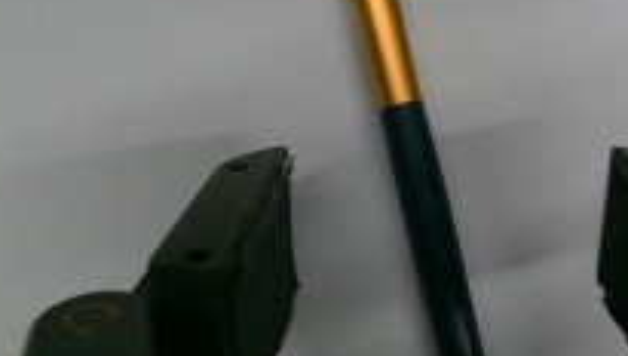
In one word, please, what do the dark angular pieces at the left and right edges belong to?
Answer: Gripper
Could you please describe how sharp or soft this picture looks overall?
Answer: The picture looks somewhat soft and slightly blurry.
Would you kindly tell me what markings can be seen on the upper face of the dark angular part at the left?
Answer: Small dark round holes
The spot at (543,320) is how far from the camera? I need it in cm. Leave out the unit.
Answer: 11.3
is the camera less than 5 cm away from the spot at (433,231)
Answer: No.
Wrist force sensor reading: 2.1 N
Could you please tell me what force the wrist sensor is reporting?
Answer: 2.1 N
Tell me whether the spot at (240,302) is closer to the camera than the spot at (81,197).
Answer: Yes.
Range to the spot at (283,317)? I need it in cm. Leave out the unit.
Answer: 9.4
